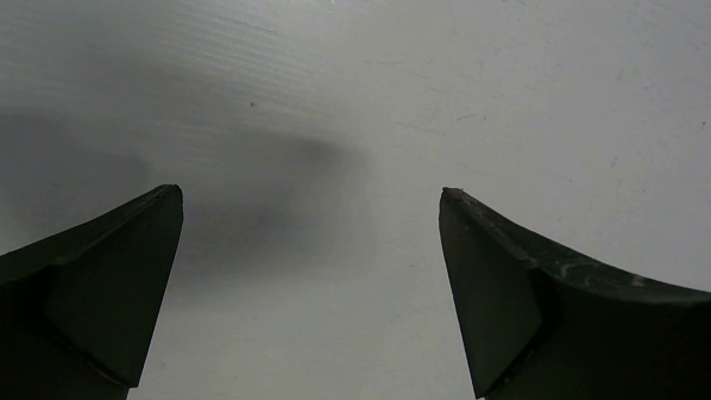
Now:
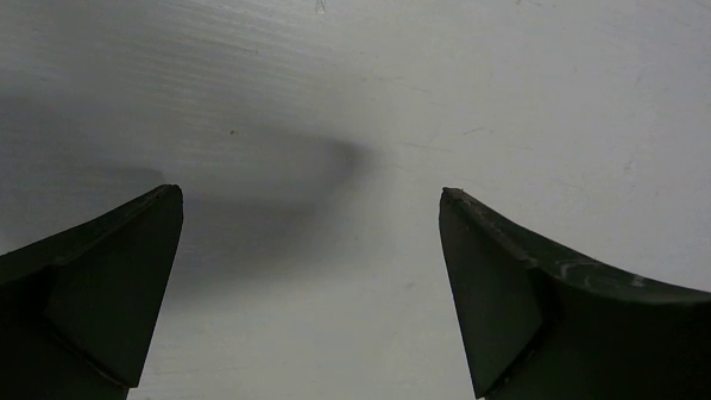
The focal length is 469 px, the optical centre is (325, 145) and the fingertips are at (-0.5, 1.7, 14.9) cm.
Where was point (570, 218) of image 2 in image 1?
[561, 210]
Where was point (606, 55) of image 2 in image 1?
[587, 52]
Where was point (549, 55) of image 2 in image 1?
[535, 49]
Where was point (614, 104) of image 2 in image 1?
[597, 99]
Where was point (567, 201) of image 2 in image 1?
[558, 193]
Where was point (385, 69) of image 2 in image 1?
[387, 55]
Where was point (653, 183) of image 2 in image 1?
[639, 180]
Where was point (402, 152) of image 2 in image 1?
[400, 134]
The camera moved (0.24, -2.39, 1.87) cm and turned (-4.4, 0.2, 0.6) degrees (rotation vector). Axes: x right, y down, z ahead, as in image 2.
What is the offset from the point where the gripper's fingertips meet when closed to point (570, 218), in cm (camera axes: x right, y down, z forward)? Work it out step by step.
Same point in image 1: (561, 210)
Lens distortion: small
With the camera's turn undone = (561, 210) rotated by (4.4, -0.2, -0.6) degrees = (558, 171)
Parallax in y = 171 - 218 = -47 px
Pixels from centre = 171 - 145 = 26 px
Depth = (focal length * move down - pixels from centre * move ahead) / parallax = (469 * (-2.39) - 26 * 1.87) / (-47) = (-1120.91 - 48.62) / (-47) = -1169.53 / (-47) = 24.9 cm
Right of the camera: about 13.2 cm
Down from the camera: about 3.9 cm
From the fingertips = (right, down, depth) - fingertips = (13.2, 3.9, 24.9) - (-0.5, 1.7, 14.9) = (13.7, 2.2, 10.0) cm
Would closing now pinch that exact spot? no
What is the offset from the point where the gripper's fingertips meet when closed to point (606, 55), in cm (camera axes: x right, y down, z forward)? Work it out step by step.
Same point in image 1: (587, 52)
Lens distortion: small
With the camera's turn undone = (587, 52) rotated by (4.4, -0.2, -0.6) degrees = (589, 11)
Parallax in y = 11 - 55 = -44 px
Pixels from centre = 11 - 145 = -134 px
Depth = (focal length * move down - pixels from centre * move ahead) / parallax = (469 * (-2.39) - (-134) * 1.87) / (-44) = (-1120.91 - (-250.58)) / (-44) = -870.33 / (-44) = 19.8 cm
Right of the camera: about 12.1 cm
Down from the camera: about -3.8 cm
From the fingertips = (right, down, depth) - fingertips = (12.1, -3.8, 19.8) - (-0.5, 1.7, 14.9) = (12.6, -5.5, 4.9) cm
Would closing now pinch that exact spot? no
